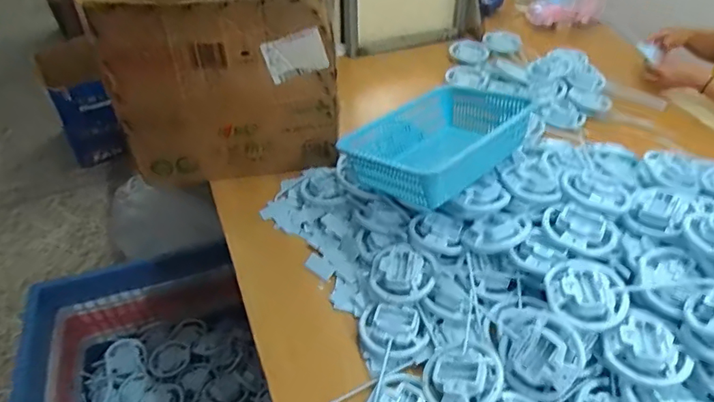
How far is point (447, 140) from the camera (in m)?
0.801
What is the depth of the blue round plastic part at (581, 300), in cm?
64.0
